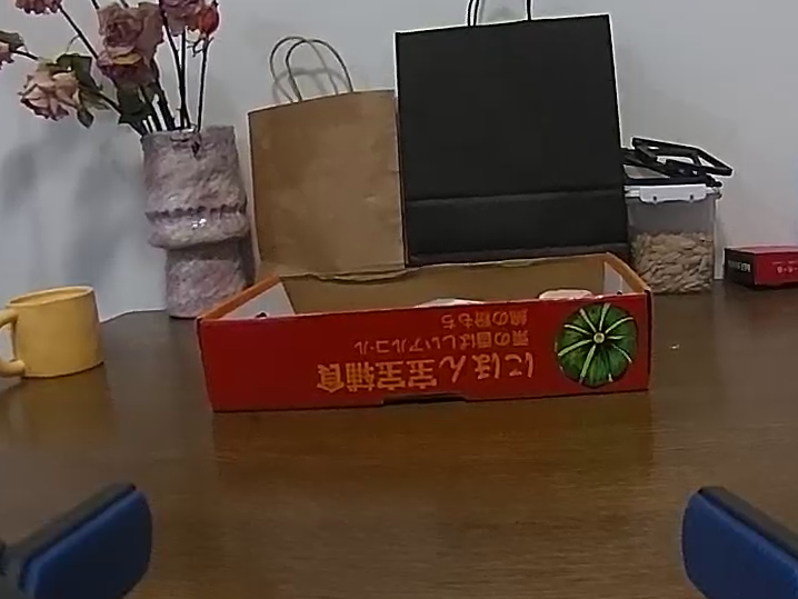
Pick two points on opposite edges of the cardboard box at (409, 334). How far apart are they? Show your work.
Physical size ~ 32.4 cm
Edge pixels: (200, 347), (649, 320)
Size in pixels = sqrt((649 - 200)**2 + (347 - 320)**2) = 450 px
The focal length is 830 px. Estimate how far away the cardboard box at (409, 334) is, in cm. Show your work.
Depth = focal length * physical size / size in pixels = 830 * 32.4 / 450 = 59.8 cm
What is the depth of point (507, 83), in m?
0.92
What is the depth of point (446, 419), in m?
0.55
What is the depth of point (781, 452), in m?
0.43
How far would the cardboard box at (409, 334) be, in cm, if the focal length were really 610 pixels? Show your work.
Depth = focal length * physical size / size in pixels = 610 * 32.4 / 450 = 43.9 cm
